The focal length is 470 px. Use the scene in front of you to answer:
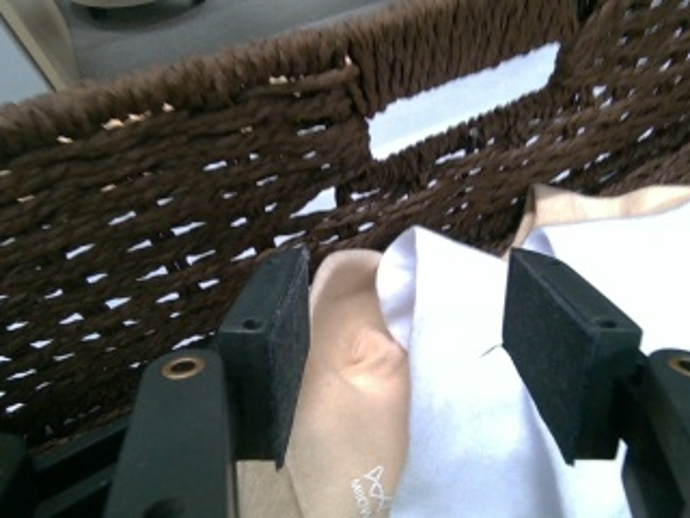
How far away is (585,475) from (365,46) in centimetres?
12.4

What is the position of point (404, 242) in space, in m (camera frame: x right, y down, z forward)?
(0.021, -0.006, 0.163)

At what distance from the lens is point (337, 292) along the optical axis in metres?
0.158

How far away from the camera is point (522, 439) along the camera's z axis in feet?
0.419

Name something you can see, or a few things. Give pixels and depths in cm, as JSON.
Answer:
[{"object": "white cloth", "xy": [481, 393], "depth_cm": 13.6}, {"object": "beige garment", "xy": [352, 398], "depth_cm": 14.8}]

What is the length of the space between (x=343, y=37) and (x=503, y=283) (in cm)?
9.3

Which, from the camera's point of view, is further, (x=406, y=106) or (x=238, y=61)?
(x=406, y=106)

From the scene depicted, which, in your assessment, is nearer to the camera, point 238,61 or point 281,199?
point 238,61

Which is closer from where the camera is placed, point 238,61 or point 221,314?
point 238,61

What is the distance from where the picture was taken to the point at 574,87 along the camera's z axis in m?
0.168

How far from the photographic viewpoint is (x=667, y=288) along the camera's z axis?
0.157 m

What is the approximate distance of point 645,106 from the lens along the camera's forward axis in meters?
0.194

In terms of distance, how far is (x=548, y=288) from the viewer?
8.3 cm

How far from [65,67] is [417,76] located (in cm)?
146.0

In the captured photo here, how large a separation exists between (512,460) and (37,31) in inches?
56.72

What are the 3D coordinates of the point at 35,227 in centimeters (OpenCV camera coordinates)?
(-7.7, -0.8, 11.8)

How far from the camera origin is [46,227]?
0.391 ft

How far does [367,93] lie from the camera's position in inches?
5.17
